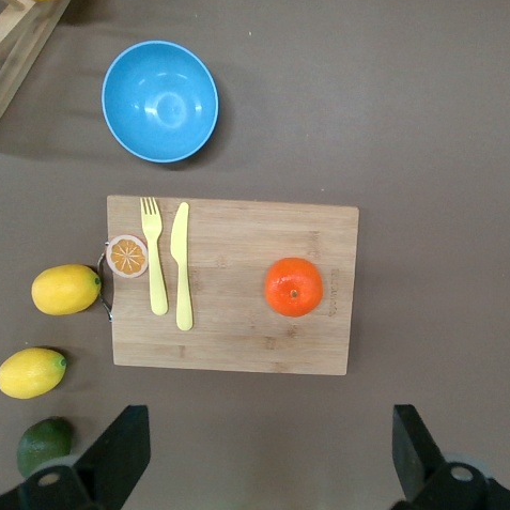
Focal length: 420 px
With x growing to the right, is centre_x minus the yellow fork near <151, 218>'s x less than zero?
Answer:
no
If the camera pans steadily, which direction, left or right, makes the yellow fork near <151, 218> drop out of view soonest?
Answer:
right
